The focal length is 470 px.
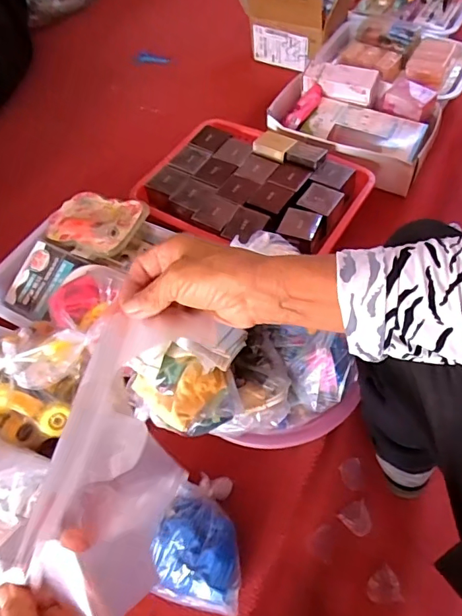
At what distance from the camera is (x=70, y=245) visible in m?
0.689

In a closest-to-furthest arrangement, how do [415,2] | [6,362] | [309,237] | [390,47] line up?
[6,362]
[309,237]
[390,47]
[415,2]

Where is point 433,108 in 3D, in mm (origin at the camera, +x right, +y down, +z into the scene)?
(365, -359, 800)

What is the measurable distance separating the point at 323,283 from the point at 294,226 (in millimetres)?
344

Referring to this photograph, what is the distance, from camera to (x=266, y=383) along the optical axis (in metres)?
0.510

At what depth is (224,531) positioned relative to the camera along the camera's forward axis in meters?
0.497

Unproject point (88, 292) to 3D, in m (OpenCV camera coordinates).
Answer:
(-0.163, -0.019, 0.570)

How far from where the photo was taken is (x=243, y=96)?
3.642 ft

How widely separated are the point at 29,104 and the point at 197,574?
1.011 metres

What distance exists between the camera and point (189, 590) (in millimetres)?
475

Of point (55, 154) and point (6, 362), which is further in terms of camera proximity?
point (55, 154)

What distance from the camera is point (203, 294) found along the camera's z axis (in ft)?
1.094

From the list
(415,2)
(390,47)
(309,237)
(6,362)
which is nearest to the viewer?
(6,362)

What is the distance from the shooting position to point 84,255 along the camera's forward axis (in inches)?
26.64

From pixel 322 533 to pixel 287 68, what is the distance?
3.051ft

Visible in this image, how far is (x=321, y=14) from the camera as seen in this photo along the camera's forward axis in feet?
2.934

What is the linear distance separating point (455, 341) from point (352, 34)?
2.840 ft

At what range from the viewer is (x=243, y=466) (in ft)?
1.847

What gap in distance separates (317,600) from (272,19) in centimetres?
104.8

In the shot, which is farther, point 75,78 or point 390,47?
point 75,78

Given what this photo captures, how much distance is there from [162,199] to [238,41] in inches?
20.66

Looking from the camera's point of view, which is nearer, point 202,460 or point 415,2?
point 202,460

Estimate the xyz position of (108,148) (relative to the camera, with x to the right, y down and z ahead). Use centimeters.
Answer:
(-27.9, -37.1, 111.9)
